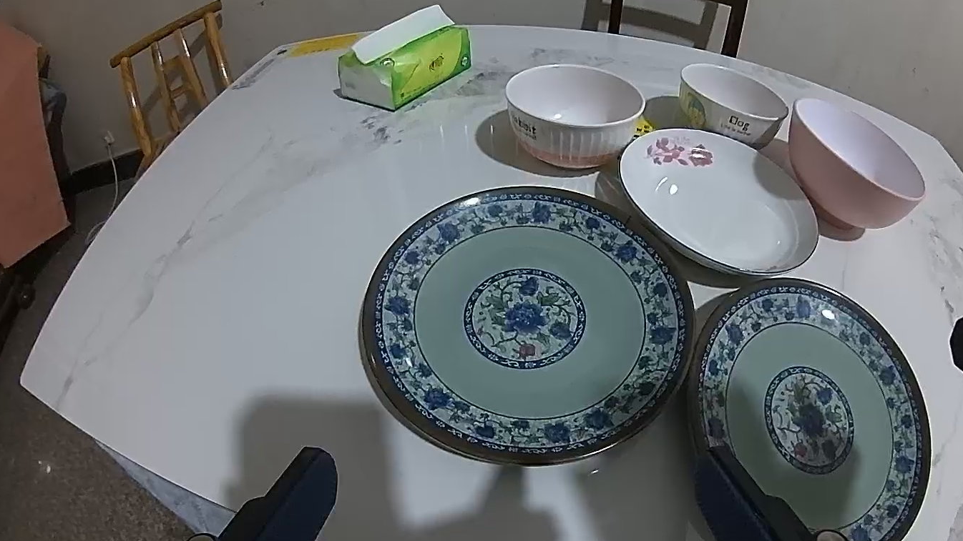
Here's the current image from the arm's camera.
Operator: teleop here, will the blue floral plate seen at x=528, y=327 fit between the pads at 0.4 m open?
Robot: yes
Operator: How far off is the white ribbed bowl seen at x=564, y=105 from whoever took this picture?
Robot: ~0.371 m
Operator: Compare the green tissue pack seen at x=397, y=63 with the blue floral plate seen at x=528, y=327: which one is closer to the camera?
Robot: the blue floral plate
